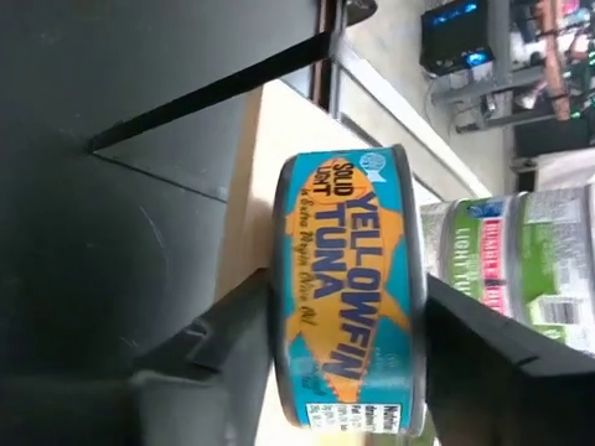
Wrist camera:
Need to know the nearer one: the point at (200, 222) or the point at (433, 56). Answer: the point at (200, 222)
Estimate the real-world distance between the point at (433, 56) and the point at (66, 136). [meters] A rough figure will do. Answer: 3.2 meters
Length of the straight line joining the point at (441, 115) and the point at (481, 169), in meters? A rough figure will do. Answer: 0.8 meters
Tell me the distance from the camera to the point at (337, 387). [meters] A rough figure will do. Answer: 0.1 meters
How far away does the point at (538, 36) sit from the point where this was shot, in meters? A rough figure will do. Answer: 2.9 meters
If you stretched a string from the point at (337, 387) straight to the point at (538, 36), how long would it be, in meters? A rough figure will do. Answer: 3.7 meters
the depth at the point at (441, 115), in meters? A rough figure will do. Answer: 3.2 meters
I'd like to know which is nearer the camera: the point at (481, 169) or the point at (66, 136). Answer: the point at (66, 136)
